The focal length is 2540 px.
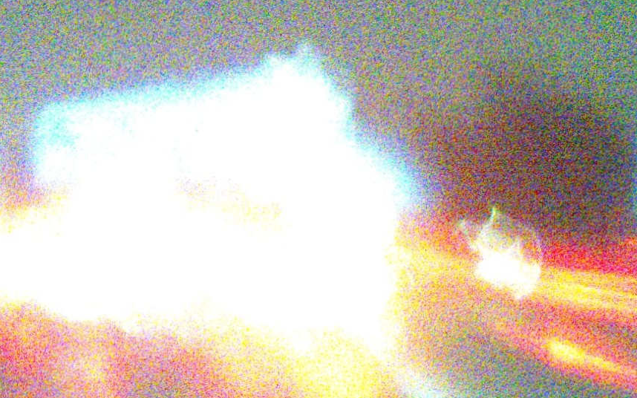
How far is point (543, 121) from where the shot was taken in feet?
129

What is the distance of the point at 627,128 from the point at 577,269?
2292 millimetres

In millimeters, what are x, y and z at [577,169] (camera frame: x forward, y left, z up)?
(39315, -4007, 452)

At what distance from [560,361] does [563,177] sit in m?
2.85

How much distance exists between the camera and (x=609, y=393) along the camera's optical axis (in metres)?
39.0

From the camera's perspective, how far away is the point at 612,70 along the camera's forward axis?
3926cm

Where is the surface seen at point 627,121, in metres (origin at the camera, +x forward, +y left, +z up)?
(39.21, -4.75, 1.19)

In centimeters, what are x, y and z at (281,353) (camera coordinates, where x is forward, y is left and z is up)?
(3413, 49, -206)

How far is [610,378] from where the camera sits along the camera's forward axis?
128 ft

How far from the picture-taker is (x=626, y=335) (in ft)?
129

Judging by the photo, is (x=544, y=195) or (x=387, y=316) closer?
(x=387, y=316)

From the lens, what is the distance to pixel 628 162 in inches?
1545

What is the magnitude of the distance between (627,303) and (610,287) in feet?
1.14

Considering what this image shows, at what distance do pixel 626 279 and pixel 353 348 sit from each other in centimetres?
671

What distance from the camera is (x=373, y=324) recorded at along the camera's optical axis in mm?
34234

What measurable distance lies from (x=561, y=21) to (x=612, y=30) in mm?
788

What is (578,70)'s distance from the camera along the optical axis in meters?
39.3

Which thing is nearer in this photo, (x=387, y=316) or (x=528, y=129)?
(x=387, y=316)

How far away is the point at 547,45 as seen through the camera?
3927 centimetres

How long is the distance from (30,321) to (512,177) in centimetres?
1017
